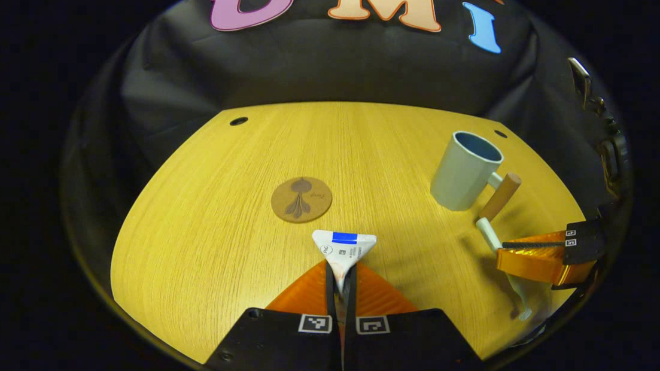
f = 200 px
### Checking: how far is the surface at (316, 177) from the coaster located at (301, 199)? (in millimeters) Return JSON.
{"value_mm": 54}

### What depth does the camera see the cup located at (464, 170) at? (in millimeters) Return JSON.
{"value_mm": 190}

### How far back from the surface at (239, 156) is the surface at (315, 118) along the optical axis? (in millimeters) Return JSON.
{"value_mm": 107}

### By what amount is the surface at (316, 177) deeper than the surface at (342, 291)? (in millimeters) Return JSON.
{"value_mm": 185}

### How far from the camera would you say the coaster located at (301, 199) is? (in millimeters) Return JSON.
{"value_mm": 254}

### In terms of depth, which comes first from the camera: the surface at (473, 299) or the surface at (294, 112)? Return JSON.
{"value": "surface at (473, 299)"}

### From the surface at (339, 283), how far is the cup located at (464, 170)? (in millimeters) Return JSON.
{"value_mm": 199}

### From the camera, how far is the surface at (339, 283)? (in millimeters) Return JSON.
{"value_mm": 111}

